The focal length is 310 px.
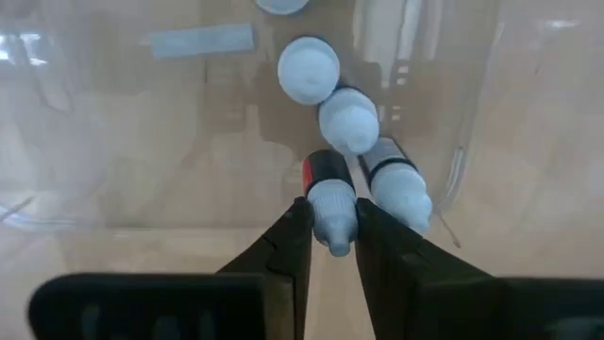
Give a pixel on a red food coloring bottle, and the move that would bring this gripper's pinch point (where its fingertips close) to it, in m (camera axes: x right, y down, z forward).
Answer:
[327,192], offset (-0.002, -0.012, -0.012)

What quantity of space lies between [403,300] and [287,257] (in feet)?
0.088

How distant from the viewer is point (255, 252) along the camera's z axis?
0.226 ft

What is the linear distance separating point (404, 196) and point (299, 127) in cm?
5.0

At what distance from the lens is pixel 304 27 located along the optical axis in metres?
0.108

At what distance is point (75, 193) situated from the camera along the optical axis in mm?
138

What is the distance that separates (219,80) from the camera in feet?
0.380

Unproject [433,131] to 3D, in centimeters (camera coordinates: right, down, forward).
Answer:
(5.3, -1.5, 12.3)

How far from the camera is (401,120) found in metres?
0.121

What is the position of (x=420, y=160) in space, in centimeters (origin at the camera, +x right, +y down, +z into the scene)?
(5.0, -0.4, 12.8)

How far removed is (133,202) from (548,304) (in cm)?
14.8

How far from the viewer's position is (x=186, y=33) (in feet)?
0.358

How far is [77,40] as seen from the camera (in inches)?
4.36

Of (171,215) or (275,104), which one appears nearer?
(275,104)

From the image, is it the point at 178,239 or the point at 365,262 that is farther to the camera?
the point at 178,239

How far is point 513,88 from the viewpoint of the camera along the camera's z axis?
4.52 inches

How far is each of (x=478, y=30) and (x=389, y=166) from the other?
0.058 meters

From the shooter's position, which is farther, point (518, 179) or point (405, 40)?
point (518, 179)
